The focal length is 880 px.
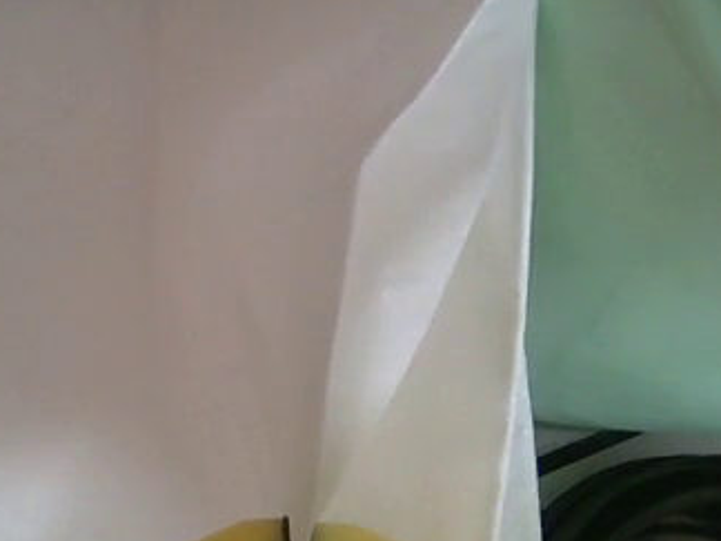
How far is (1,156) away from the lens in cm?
16.0

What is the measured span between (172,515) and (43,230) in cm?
5.7

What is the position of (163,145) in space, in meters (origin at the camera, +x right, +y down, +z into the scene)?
(-0.037, -0.023, 0.162)

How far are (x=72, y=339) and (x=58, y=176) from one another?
3.1 cm

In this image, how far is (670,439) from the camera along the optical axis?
0.200 metres

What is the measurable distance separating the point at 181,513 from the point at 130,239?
5.1 centimetres

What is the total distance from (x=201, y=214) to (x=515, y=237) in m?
0.073

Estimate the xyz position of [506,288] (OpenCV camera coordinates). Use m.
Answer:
(0.016, 0.002, 0.098)

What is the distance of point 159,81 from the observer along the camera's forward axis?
0.536ft

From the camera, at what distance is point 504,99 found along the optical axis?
97 mm

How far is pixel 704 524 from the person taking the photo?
6.82 inches

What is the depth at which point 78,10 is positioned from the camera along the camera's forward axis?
16.7cm

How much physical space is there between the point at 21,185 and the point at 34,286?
0.064 feet

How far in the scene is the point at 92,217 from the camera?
0.162 meters

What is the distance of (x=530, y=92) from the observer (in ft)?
0.320

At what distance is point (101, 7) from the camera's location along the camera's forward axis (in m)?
0.167

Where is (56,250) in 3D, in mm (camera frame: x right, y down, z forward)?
(-56, -4, 159)
